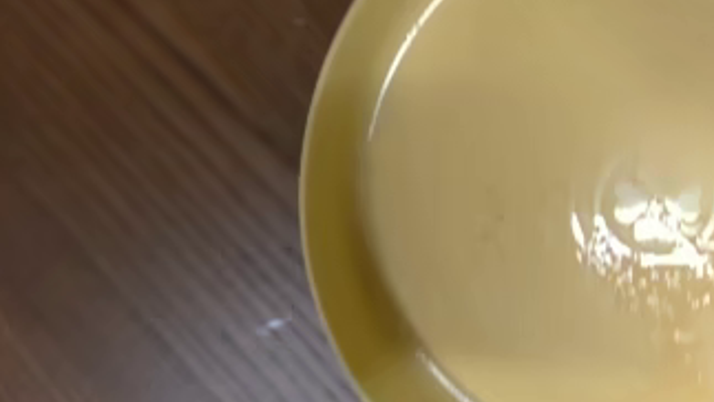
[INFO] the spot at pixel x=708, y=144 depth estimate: 19 cm
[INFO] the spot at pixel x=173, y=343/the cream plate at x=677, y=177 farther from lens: the spot at pixel x=173, y=343
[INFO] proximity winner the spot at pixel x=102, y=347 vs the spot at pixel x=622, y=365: the spot at pixel x=622, y=365
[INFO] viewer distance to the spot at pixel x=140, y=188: 25 cm
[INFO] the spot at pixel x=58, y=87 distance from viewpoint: 25 cm
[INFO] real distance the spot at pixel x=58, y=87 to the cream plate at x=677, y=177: 20 cm
